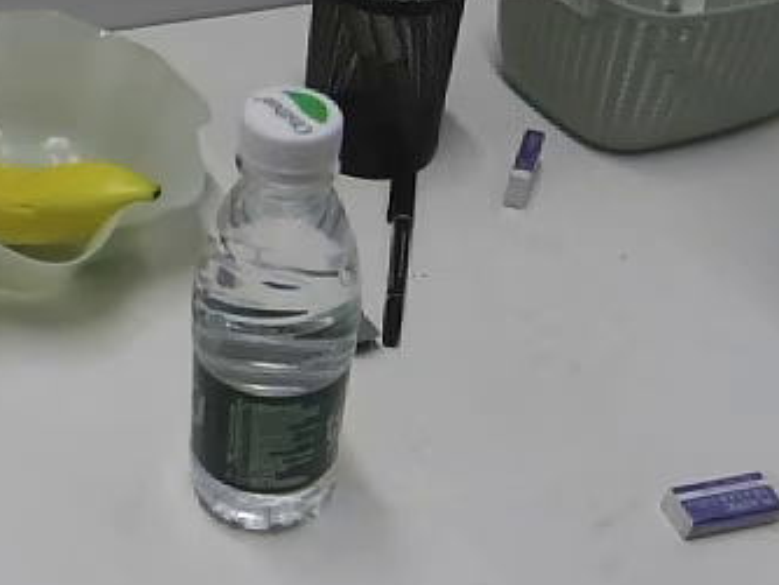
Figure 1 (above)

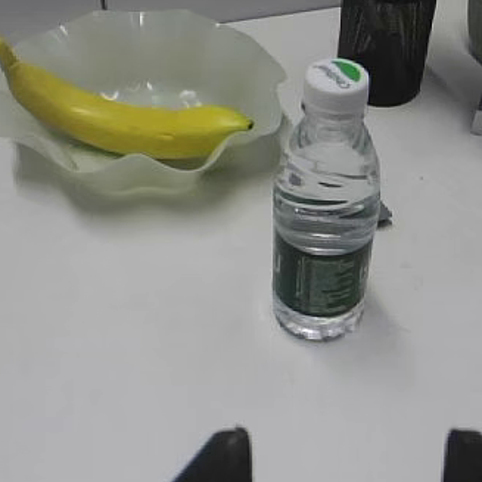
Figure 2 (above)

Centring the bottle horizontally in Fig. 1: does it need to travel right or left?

Right

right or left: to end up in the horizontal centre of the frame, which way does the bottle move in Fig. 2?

Left

